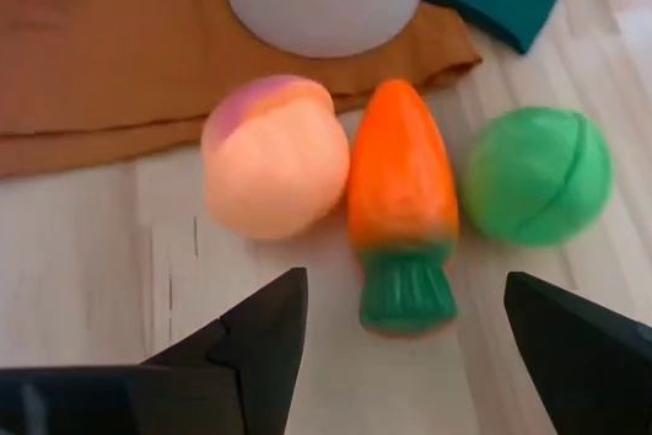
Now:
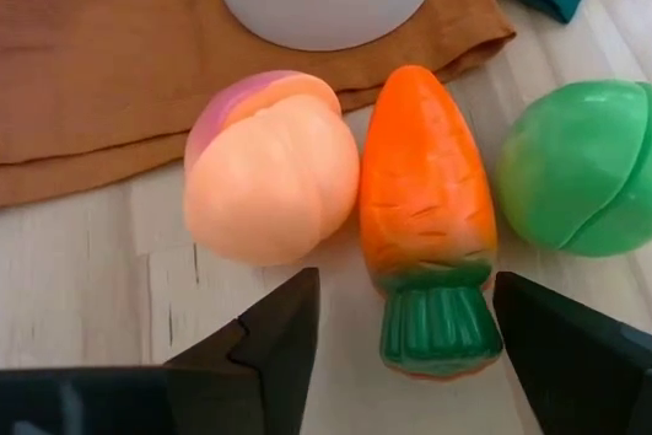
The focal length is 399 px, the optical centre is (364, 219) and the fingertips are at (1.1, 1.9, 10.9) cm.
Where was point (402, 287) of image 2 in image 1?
[381, 260]
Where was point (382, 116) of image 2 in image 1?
[371, 120]
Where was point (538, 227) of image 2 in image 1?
[492, 221]
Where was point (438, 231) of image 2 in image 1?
[414, 217]
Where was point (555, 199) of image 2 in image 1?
[506, 198]
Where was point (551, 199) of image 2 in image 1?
[504, 198]
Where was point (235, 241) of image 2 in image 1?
[249, 217]
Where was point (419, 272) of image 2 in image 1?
[395, 249]
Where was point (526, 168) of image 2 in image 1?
[485, 173]
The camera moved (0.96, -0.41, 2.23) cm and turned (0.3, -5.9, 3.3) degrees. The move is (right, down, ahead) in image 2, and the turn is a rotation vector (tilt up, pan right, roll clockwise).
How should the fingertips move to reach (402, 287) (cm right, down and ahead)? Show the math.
Match in image 1: (381, 260)
Lens distortion: small
Without the rotation = (381, 260) rotated by (-0.3, 5.9, -3.3) degrees = (425, 260)
Disparity in y = 260 - 287 = -27 px
Pixels from centre = 260 - 219 = 41 px
Depth = (focal length · move down - pixels from centre · move ahead) / disparity = (399 · (-0.41) - 41 · 2.23) / (-27) = (-163.59 - 91.43) / (-27) = -255.02 / (-27) = 9.4 cm
Right of the camera = (x - centre x) · depth / focal length = (402 - 364) · 9.4 / 399 = 0.9 cm
Down from the camera = (y - centre y) · depth / focal length = (287 - 219) · 9.4 / 399 = 1.6 cm
Offset = (right, down, depth) - fingertips = (0.9, 1.6, 9.4) - (1.1, 1.9, 10.9) = (-0.2, -0.3, -1.5) cm
If I closed now, would that point be between the fingertips? yes
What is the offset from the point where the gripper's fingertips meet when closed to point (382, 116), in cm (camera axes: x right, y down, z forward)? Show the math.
Match in image 1: (371, 120)
Lens distortion: small
Without the rotation = (371, 120) rotated by (-0.3, 5.9, -3.3) degrees = (407, 120)
Disparity in x = 407 - 382 = 25 px
Pixels from centre = 407 - 364 = 43 px
Depth = (focal length · move right - pixels from centre · move ahead) / disparity = (399 · 0.96 - 43 · 2.23) / 25 = (383.04 - 95.89) / 25 = 287.15 / 25 = 11.5 cm
Right of the camera = (x - centre x) · depth / focal length = (382 - 364) · 11.5 / 399 = 0.5 cm
Down from the camera = (y - centre y) · depth / focal length = (116 - 219) · 11.5 / 399 = -3.0 cm
Offset = (right, down, depth) - fingertips = (0.5, -3.0, 11.5) - (1.1, 1.9, 10.9) = (-0.6, -4.9, 0.6) cm
If I closed now, would that point be between the fingertips? no
